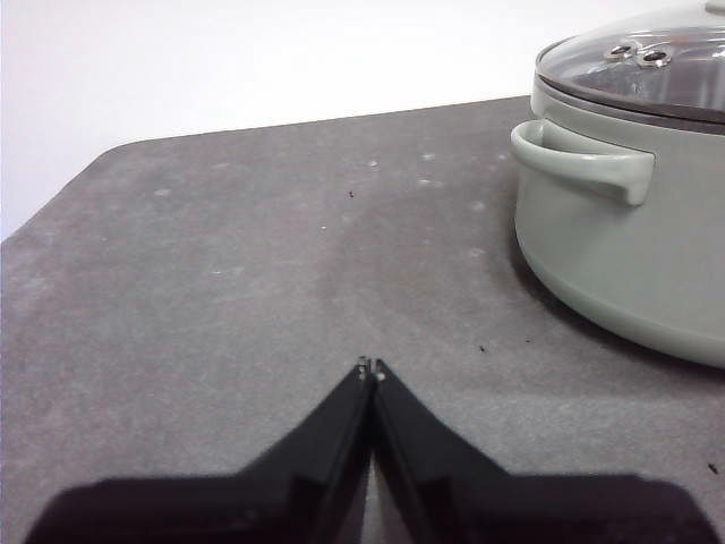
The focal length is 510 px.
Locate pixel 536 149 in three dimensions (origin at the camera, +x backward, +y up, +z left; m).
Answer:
(-0.250, 0.060, -0.080)

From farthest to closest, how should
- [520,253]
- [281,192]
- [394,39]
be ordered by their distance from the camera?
[394,39] > [281,192] > [520,253]

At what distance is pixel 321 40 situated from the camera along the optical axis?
703mm

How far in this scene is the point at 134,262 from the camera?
0.44 m

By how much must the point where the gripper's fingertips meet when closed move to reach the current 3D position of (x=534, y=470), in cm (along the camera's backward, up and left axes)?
(-10.3, -6.4, -7.4)

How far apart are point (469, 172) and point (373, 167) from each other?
110 millimetres

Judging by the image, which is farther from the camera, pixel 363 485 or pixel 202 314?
pixel 202 314

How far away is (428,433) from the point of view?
0.09m

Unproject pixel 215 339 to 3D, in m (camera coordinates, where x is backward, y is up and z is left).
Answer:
(-0.340, -0.044, 0.102)

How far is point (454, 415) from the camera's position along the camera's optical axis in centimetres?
26.7

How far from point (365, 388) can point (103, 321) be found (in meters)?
0.32

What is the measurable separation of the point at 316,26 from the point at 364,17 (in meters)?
0.07

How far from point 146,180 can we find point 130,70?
19.2 centimetres

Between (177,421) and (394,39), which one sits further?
(394,39)

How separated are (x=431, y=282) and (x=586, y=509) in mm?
321

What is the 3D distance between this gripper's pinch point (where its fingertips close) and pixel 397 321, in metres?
0.21

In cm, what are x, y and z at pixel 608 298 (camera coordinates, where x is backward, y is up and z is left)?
(-27.6, -1.4, -12.7)

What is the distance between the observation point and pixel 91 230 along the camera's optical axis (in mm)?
502

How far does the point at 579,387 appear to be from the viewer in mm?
274

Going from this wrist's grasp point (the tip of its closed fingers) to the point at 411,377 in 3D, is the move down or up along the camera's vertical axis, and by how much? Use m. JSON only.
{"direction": "down", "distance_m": 0.033}

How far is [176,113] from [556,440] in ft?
2.22

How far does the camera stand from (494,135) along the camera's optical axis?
0.63 metres

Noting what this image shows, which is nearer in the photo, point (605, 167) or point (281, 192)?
point (605, 167)

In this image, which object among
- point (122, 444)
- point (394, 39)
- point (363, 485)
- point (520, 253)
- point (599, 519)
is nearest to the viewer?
point (599, 519)

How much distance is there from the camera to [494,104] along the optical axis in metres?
0.73

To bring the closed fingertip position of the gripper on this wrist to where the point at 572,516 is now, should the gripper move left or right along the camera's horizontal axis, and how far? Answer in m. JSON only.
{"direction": "right", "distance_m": 0.020}

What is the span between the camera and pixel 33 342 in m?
0.36
